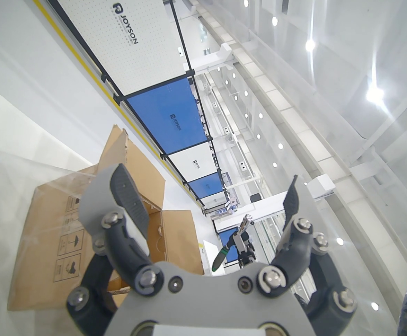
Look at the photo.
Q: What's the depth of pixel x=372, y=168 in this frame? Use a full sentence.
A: The range from the camera to pixel x=372, y=168 is 409.2 cm.
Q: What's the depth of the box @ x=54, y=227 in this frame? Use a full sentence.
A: The range from the camera to the box @ x=54, y=227 is 30.3 cm.
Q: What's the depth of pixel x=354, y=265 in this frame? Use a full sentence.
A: The range from the camera to pixel x=354, y=265 is 458.5 cm.
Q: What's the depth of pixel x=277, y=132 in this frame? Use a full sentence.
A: The range from the camera to pixel x=277, y=132 is 696.0 cm.
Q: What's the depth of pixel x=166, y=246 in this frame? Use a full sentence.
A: The range from the camera to pixel x=166, y=246 is 53.8 cm.
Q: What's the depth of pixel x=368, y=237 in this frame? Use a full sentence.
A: The range from the camera to pixel x=368, y=237 is 398.4 cm.
